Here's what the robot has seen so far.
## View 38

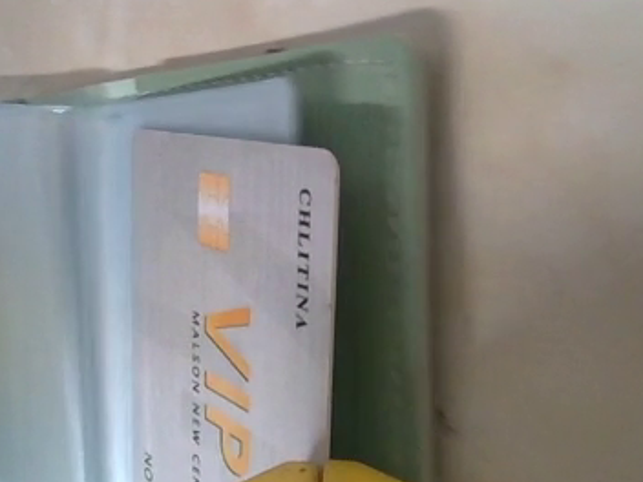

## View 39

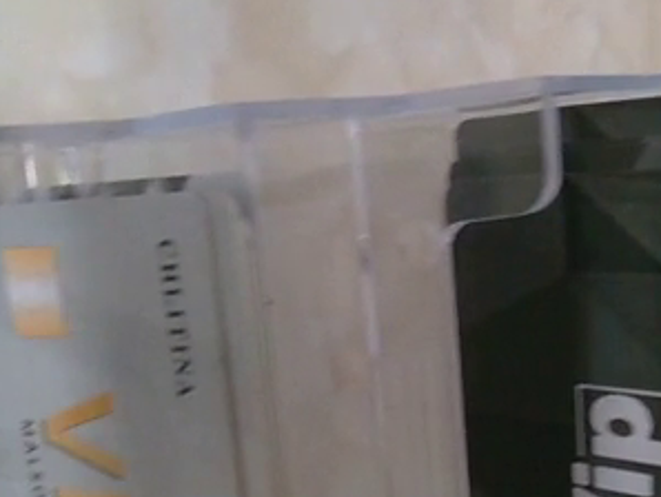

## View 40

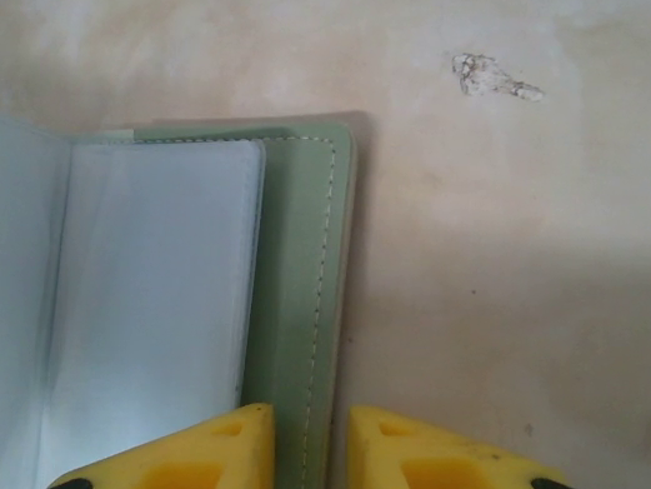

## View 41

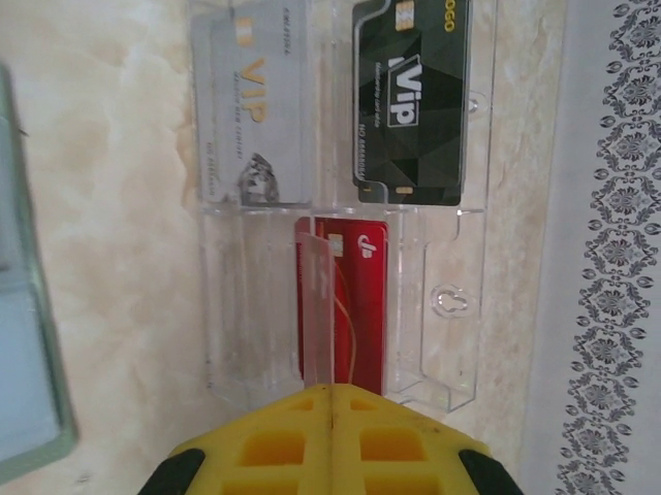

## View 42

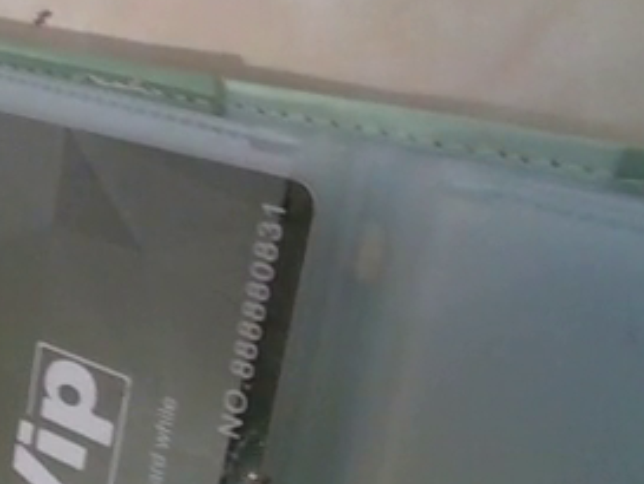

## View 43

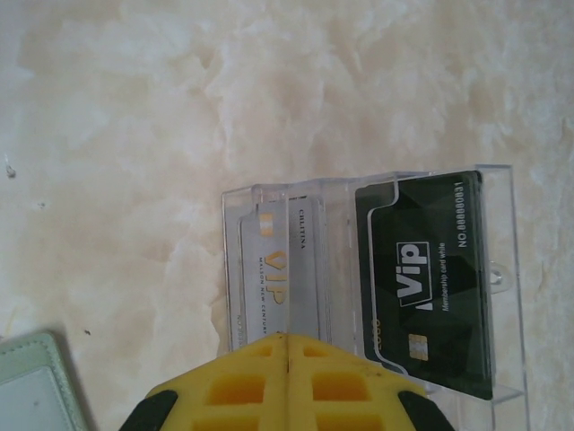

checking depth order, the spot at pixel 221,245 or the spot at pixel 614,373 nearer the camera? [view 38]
spot at pixel 614,373
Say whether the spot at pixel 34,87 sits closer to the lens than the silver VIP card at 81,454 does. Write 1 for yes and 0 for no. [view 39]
0
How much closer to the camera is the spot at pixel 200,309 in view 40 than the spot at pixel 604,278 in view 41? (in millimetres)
380
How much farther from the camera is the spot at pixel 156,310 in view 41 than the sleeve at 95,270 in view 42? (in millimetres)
82
